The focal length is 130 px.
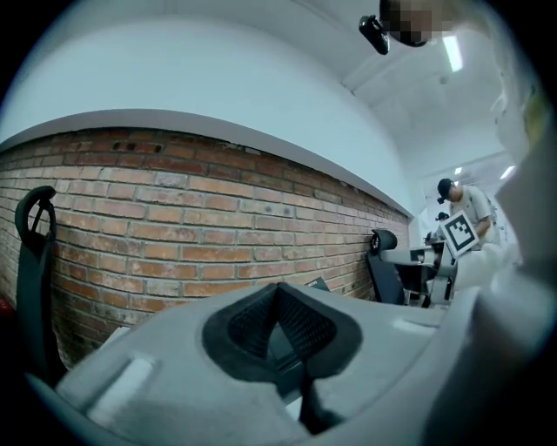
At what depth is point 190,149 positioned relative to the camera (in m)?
0.395

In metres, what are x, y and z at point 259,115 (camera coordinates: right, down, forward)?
(-0.065, -0.371, 0.386)

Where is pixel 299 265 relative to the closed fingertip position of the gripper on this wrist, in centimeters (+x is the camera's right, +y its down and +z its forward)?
(8.5, 13.8, 43.9)

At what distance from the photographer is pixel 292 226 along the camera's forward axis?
0.559 m

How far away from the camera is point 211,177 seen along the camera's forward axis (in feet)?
1.394

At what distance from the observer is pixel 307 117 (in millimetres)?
512

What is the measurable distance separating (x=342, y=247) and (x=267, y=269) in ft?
1.533

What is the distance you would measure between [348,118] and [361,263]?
1.072m

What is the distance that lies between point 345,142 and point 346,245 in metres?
0.604

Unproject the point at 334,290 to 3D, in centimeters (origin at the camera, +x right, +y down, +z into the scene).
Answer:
(30.6, 37.7, 63.3)

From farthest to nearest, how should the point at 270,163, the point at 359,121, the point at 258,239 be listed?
the point at 359,121 → the point at 270,163 → the point at 258,239

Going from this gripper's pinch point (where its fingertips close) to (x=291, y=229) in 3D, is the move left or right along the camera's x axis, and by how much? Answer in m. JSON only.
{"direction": "right", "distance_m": 0.046}

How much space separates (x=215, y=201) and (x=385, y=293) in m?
1.041

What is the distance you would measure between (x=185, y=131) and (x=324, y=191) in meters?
0.682

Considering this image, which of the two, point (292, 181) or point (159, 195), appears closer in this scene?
point (159, 195)

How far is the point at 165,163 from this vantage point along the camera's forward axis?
0.351 m

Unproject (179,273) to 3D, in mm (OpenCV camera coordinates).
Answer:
(-308, 165, 338)

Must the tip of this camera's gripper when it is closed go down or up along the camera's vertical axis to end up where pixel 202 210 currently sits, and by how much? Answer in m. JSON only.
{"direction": "up", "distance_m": 0.089}

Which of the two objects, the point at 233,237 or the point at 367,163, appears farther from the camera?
the point at 367,163

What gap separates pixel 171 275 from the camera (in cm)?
32.5

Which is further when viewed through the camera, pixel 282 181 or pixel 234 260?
pixel 282 181

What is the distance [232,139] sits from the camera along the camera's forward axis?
419 millimetres

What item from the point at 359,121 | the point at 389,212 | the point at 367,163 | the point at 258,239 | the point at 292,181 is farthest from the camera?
the point at 389,212

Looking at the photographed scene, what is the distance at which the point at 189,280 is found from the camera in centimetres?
34.8

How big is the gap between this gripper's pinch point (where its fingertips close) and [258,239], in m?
0.378

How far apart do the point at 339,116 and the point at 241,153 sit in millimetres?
741

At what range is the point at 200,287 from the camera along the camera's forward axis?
1.182 ft
